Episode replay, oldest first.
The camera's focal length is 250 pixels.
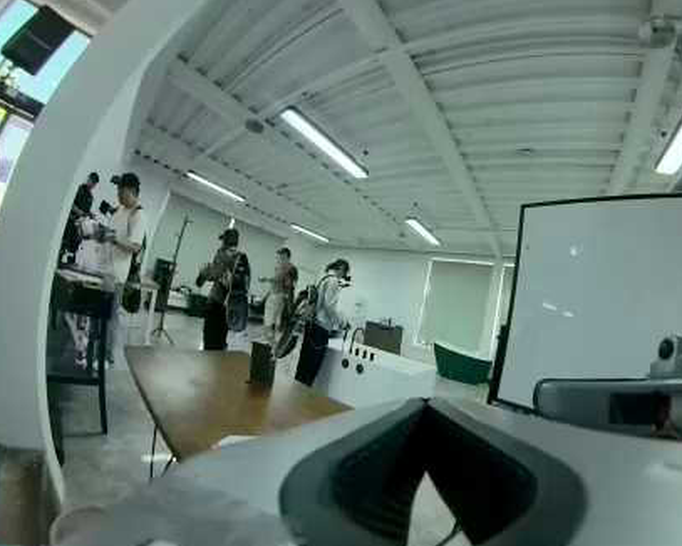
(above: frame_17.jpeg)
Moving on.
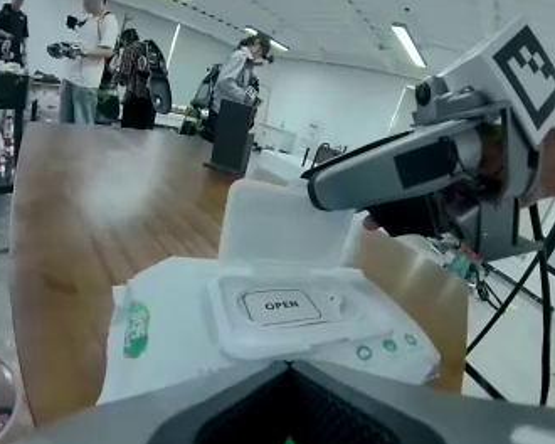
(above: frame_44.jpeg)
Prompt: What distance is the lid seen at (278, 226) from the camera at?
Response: 0.15 meters

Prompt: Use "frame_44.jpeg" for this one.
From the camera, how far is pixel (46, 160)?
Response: 0.32 meters

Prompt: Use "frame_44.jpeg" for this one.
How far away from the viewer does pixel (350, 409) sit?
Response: 0.07 meters

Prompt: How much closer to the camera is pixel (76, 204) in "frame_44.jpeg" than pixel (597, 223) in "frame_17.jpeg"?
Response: 0.39 meters

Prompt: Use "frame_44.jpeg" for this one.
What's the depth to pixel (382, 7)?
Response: 2.58 meters

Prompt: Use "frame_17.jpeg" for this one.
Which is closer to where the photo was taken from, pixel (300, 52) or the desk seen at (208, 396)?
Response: the desk seen at (208, 396)

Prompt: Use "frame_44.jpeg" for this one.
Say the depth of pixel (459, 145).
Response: 0.12 meters

